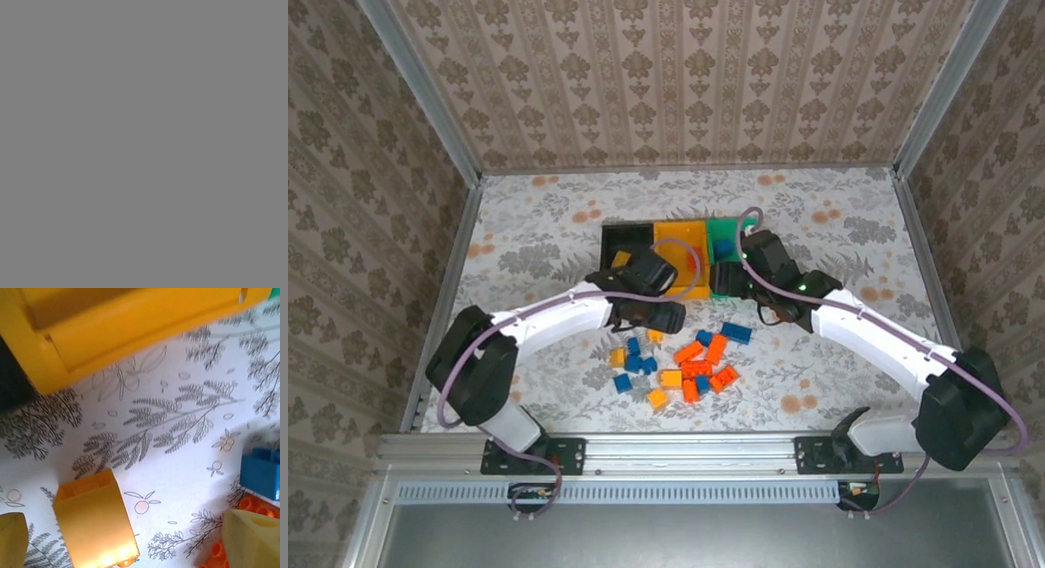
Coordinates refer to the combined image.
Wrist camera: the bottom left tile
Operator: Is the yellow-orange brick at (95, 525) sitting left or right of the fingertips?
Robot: Left.
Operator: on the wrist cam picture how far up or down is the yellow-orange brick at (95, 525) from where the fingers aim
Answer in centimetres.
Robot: 2.3 centimetres down.
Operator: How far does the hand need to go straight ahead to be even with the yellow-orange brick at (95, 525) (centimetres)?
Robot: 2.1 centimetres.
